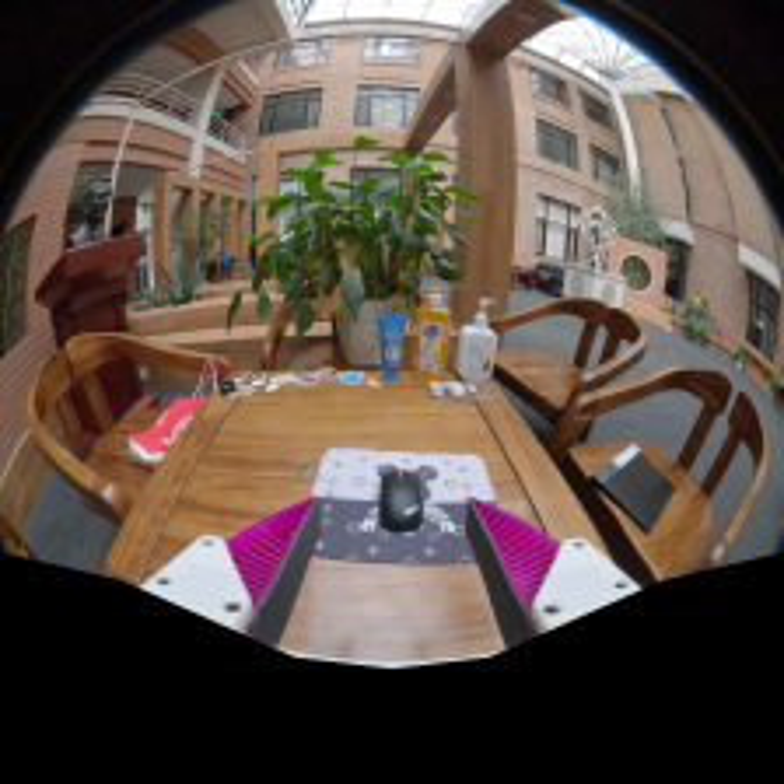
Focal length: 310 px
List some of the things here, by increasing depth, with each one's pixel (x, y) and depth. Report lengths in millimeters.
1. black computer mouse: [400, 509], 350 mm
2. gray mouse pad: [348, 477], 432 mm
3. black notebook: [628, 481], 592 mm
4. red and white bag: [152, 446], 593 mm
5. blue tube: [390, 323], 676 mm
6. orange liquid bottle: [432, 337], 681 mm
7. white pump bottle: [477, 344], 694 mm
8. wooden chair: [547, 383], 1142 mm
9. wooden chair: [327, 355], 1366 mm

